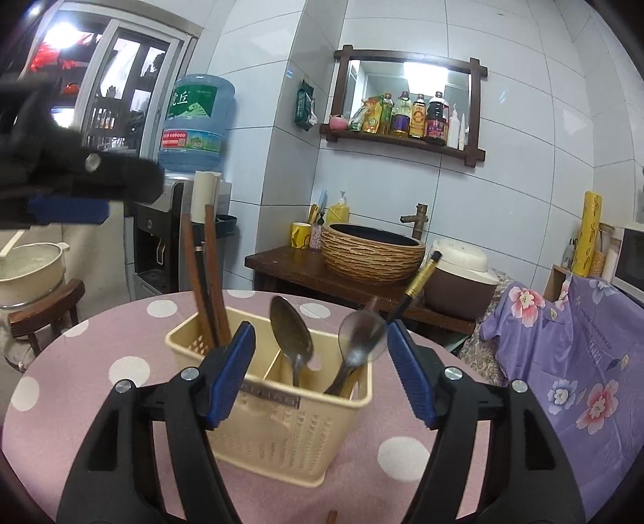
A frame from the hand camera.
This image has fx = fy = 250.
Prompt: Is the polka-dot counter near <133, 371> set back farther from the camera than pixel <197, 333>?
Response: yes

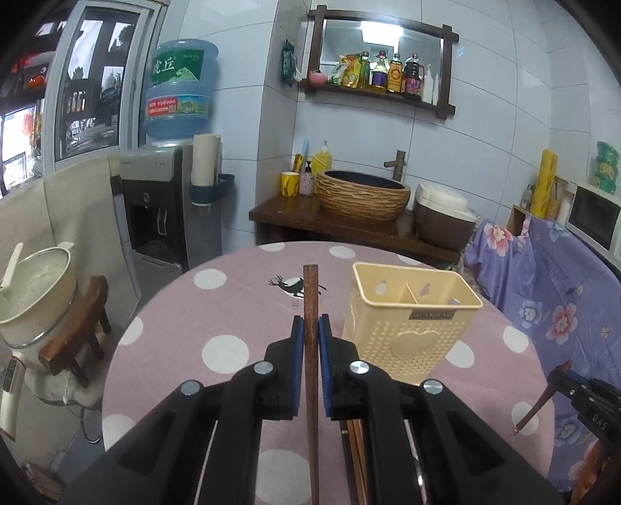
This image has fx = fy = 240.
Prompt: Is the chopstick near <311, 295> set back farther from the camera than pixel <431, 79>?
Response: no

